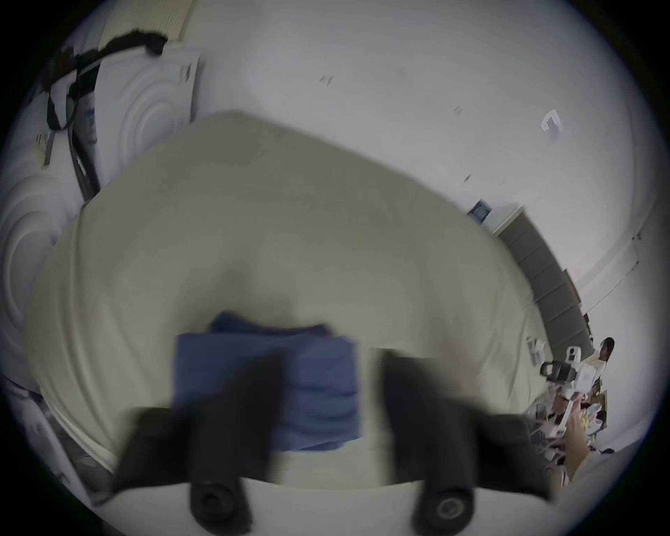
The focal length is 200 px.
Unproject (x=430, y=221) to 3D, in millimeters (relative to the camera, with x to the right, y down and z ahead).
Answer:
(363, -182, 686)

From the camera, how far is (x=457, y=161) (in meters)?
0.90

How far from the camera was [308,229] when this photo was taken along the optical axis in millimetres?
389

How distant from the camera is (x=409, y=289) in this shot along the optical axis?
0.42 meters

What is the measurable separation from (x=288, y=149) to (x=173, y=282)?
1.749 ft

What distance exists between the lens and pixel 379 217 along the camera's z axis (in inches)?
20.83

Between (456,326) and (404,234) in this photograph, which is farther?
(404,234)

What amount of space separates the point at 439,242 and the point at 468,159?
0.74 m

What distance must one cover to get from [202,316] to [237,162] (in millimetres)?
397

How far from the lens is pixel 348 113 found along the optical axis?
2.460ft

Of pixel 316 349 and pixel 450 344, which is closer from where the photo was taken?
pixel 316 349

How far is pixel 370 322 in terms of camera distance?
329 mm

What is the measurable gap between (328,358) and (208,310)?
0.18 m

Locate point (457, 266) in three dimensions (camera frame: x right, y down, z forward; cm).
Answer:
(40.6, -0.7, 57.9)

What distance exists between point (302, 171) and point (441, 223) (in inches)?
22.68

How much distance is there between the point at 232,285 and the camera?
26.8 centimetres

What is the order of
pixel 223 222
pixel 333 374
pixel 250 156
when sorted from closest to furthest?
pixel 333 374
pixel 223 222
pixel 250 156

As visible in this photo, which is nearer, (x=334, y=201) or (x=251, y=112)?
(x=334, y=201)

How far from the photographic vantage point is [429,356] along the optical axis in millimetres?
335

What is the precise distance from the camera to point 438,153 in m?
0.88

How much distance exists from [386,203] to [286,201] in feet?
1.11

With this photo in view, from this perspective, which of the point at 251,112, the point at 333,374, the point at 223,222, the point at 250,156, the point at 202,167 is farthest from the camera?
the point at 251,112

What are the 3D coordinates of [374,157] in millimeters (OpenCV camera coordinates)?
(209, -588, 932)
